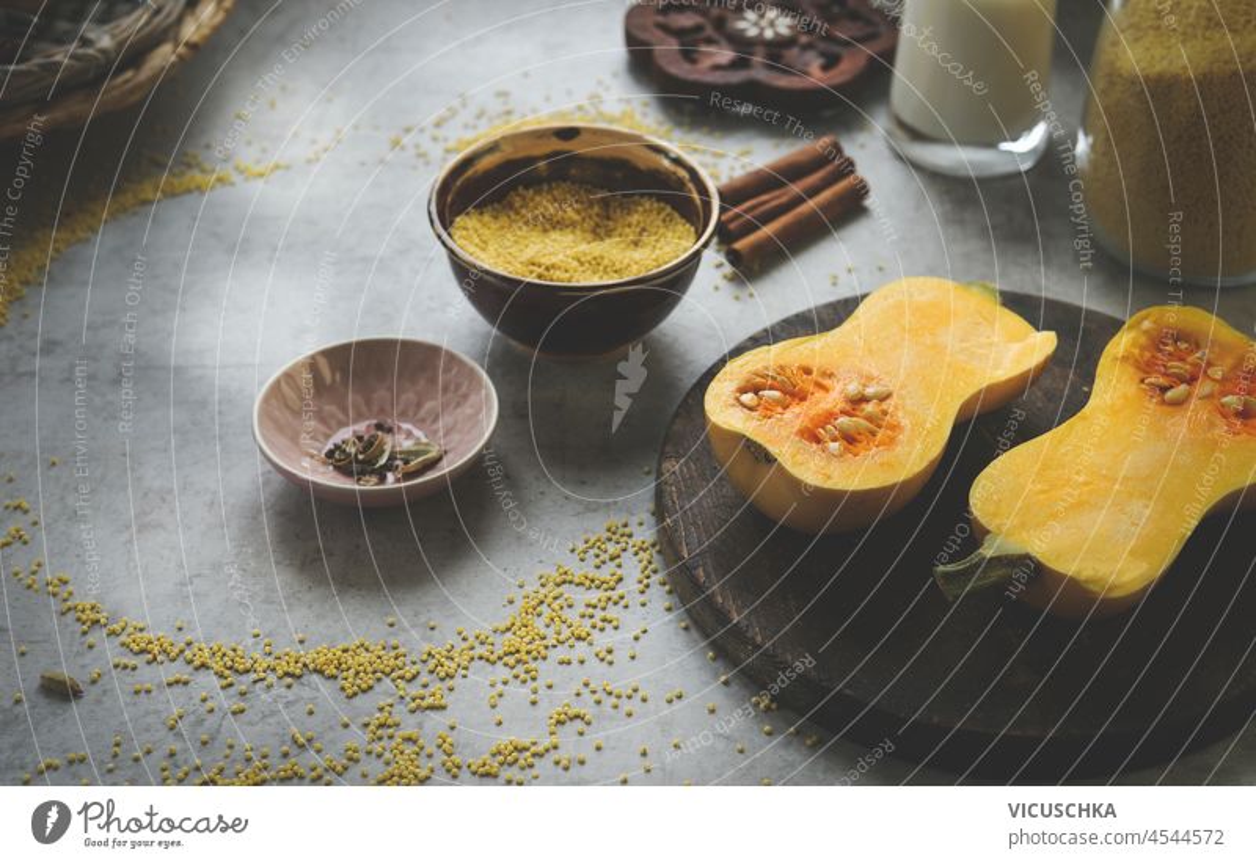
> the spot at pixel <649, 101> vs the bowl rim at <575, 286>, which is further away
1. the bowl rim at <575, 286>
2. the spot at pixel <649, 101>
2
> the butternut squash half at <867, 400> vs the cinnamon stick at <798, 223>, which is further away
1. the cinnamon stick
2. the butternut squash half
1
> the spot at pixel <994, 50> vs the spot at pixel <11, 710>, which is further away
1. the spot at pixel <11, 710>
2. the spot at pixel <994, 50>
2
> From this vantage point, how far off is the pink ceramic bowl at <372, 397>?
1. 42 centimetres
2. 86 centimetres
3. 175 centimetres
2
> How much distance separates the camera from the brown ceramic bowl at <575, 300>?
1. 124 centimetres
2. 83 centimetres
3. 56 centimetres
2
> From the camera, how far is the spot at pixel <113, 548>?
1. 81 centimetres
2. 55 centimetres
1
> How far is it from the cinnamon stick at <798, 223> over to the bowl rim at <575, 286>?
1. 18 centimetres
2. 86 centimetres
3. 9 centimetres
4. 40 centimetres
1
